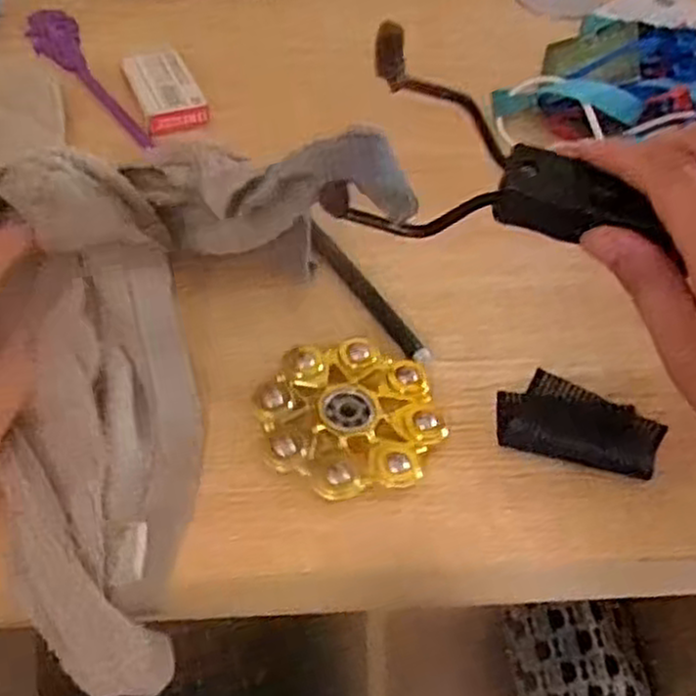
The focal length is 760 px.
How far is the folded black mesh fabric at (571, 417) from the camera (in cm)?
32.7
